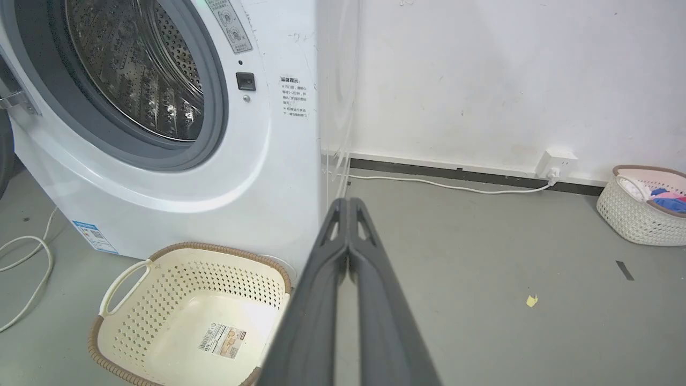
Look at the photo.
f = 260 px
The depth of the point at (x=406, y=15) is 681 mm.
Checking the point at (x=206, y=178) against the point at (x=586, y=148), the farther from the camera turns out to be the point at (x=586, y=148).
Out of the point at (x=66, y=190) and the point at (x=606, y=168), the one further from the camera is the point at (x=606, y=168).
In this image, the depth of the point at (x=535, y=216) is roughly 840 mm.
